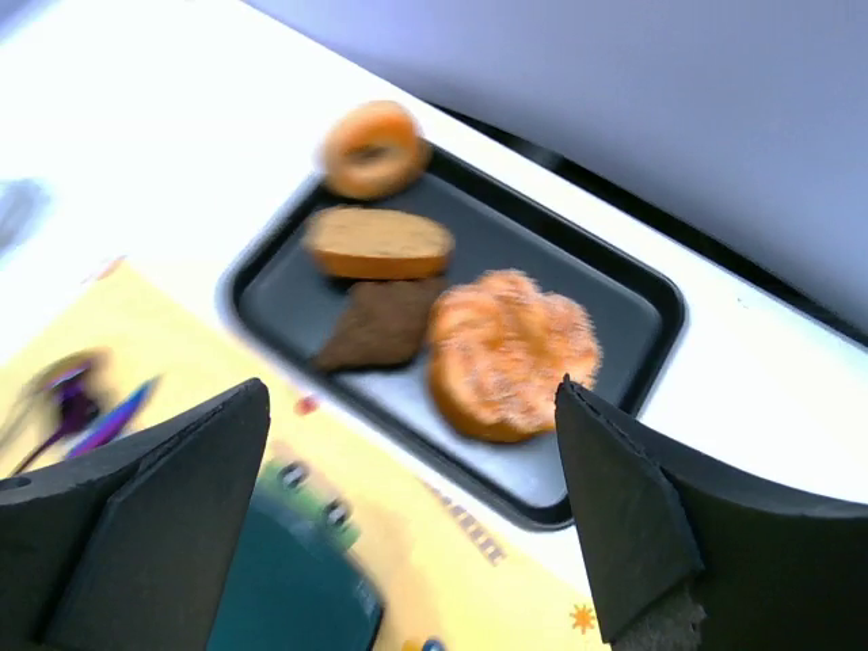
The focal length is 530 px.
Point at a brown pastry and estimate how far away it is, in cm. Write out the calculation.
Pixel: (384, 322)
Opposite edges: (376, 282), (382, 365)
Apparent size = sqrt((382 - 376)**2 + (365 - 282)**2) = 83 px
Actual size ~ 6.4 cm
Depth = focal length * actual size / apparent size = 530 * 6.4 / 83 = 40.9 cm
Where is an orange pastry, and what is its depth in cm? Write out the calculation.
Pixel: (505, 339)
Opposite edges: (431, 356), (601, 356)
Apparent size = 601 - 431 = 170 px
Actual size ~ 11.5 cm
Depth = focal length * actual size / apparent size = 530 * 11.5 / 170 = 35.9 cm
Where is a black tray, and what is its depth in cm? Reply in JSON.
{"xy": [288, 304], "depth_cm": 45.4}
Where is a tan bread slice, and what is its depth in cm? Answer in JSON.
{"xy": [354, 243], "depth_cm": 44.8}
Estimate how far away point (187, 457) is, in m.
0.099
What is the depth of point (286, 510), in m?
0.377
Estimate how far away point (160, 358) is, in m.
0.435
